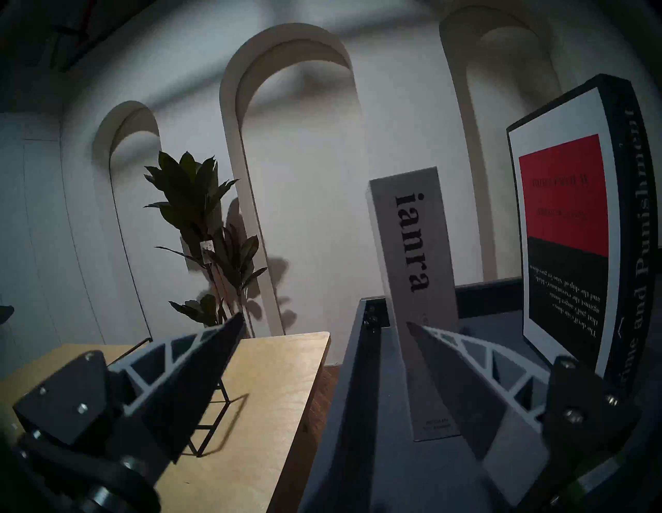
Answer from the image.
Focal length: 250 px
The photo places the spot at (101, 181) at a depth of 1.76 meters.
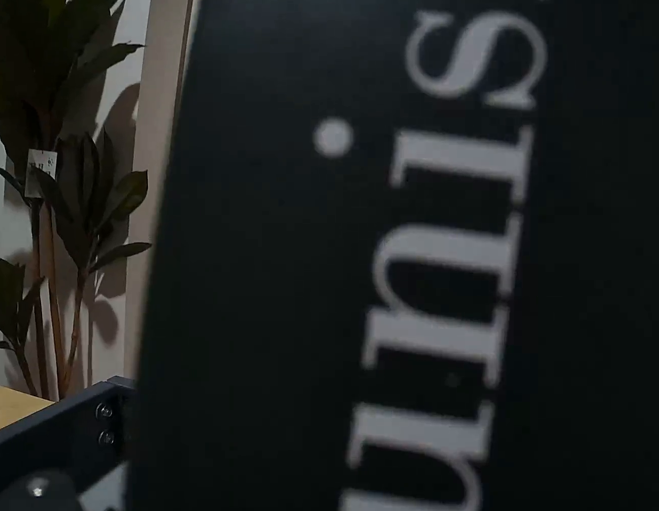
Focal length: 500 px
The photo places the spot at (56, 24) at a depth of 1.18 meters.
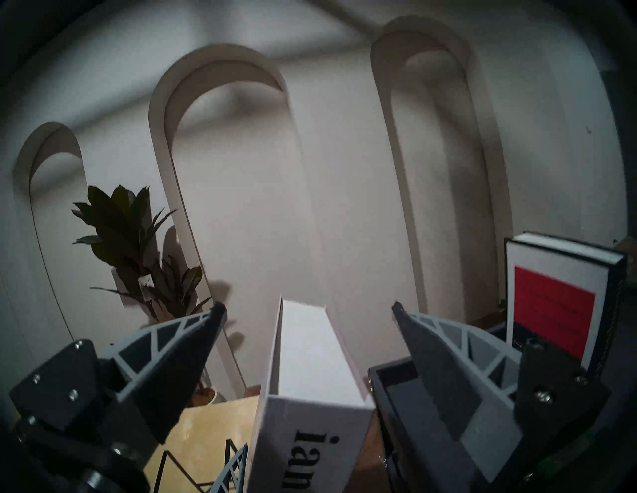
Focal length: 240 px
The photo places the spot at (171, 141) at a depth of 1.40 meters.
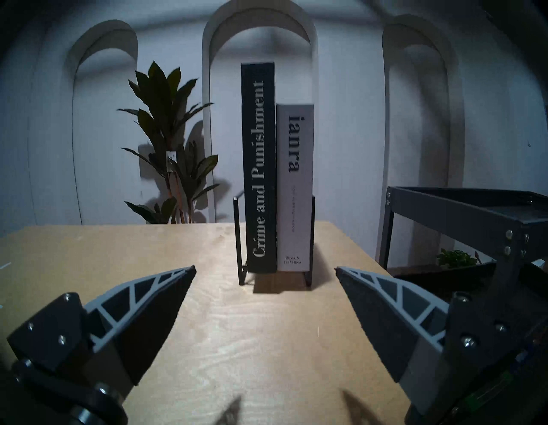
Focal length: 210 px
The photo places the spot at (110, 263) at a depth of 0.39 meters.
